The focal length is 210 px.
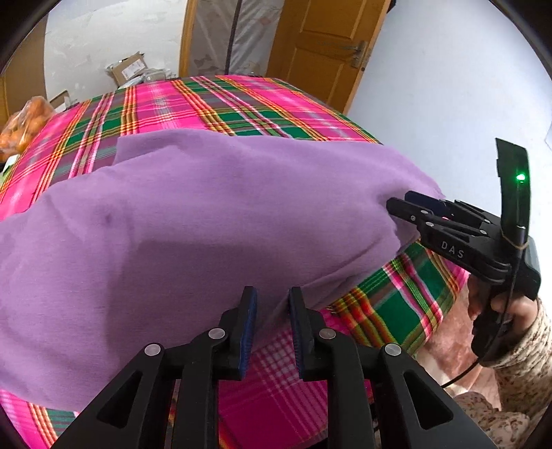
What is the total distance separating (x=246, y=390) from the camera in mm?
99

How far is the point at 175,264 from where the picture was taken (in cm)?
11.9

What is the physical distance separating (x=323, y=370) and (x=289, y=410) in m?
0.063

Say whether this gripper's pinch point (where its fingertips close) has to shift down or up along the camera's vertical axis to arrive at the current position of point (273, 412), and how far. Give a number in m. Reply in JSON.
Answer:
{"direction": "down", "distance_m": 0.066}

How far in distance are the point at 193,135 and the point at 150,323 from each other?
0.153 m

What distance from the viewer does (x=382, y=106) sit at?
3.063 feet

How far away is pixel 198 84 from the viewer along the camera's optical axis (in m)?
0.410

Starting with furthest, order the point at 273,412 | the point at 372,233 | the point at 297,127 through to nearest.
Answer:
the point at 297,127 → the point at 372,233 → the point at 273,412

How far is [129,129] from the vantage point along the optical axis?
23.3cm

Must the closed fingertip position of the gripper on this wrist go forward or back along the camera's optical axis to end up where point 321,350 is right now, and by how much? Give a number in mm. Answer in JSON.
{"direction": "back", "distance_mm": 59}

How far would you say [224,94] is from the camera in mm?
370

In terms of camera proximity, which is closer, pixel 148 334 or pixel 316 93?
pixel 148 334

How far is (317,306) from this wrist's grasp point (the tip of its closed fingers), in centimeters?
3.0

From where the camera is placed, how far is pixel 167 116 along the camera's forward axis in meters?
0.270

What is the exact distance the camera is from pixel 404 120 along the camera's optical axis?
0.900 meters

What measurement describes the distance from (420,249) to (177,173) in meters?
0.253

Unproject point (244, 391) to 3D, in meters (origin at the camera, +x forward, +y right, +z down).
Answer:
(0.098, -0.018, 0.088)

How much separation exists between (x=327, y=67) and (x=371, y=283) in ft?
4.345

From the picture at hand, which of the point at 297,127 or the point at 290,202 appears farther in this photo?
the point at 297,127

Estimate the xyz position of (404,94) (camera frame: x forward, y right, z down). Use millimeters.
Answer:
(811, 711, -783)

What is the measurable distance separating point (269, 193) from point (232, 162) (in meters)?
0.041

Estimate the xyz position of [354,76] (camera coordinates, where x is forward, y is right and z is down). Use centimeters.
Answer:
(83.0, 41.8, -84.6)

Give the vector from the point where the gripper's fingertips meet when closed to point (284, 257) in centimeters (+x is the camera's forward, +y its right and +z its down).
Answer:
(1.0, 0.6, -2.2)

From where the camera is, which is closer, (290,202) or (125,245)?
(125,245)

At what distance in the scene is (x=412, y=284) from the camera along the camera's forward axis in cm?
16.9

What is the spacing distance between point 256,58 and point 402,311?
2.001 m

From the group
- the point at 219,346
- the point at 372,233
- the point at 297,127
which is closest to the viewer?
the point at 219,346
